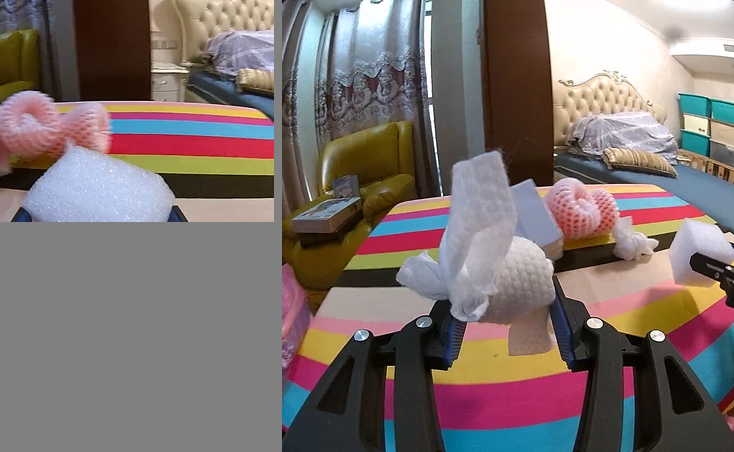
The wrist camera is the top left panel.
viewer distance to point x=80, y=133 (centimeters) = 24.2
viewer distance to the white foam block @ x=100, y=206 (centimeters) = 9.4
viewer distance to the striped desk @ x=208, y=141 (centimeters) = 32.4
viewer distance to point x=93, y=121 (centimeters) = 24.9
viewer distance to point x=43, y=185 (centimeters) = 10.0
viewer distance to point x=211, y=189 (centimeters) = 21.9
